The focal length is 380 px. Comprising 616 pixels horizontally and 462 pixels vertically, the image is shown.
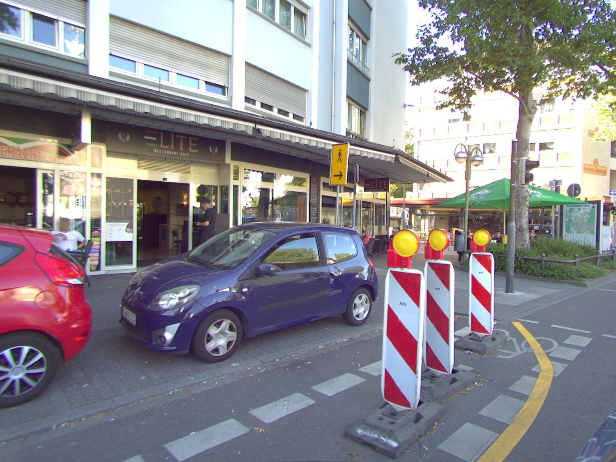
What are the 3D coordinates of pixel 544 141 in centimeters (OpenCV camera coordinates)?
(2081, -756, 3326)

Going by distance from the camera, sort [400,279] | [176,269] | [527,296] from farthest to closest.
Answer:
1. [400,279]
2. [527,296]
3. [176,269]

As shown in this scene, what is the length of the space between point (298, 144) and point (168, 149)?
3701 mm

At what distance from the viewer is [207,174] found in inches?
436

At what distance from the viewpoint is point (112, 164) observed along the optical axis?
943cm

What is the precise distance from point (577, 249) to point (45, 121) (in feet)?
47.0

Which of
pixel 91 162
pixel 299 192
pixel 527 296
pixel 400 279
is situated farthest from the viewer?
pixel 299 192

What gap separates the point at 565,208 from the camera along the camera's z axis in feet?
50.7

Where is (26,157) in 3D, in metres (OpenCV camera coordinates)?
(-5.66, -1.42, 7.76)

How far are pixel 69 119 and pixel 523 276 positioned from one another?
469 inches

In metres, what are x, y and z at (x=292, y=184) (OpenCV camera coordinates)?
(-0.52, -1.49, 12.76)

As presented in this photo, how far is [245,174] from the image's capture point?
11.6 meters

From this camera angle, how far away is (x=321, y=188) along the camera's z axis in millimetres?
14285

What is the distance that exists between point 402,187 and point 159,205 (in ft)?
145

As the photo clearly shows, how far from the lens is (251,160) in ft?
36.9

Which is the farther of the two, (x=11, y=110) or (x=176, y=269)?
(x=11, y=110)

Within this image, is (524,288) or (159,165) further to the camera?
(159,165)

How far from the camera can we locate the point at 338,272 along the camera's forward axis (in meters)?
5.34

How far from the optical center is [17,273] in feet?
10.3

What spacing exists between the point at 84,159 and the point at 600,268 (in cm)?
1365

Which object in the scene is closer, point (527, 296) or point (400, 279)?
point (527, 296)

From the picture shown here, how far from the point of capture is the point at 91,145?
849 cm

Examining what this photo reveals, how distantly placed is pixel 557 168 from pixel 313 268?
31199mm
